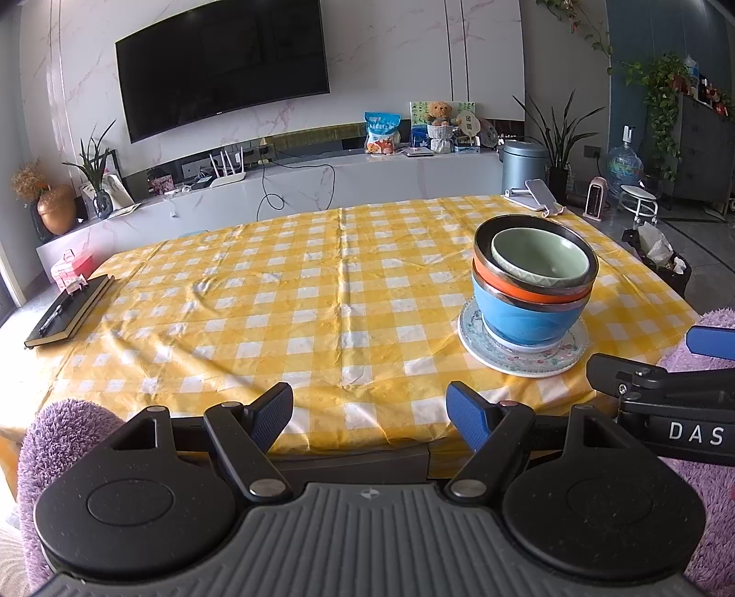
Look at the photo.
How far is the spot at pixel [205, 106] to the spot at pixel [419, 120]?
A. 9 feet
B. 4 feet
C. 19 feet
B. 4 feet
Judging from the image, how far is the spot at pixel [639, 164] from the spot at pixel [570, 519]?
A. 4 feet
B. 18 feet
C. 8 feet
C. 8 feet
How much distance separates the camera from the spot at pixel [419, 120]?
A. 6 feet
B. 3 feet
A. 6 feet
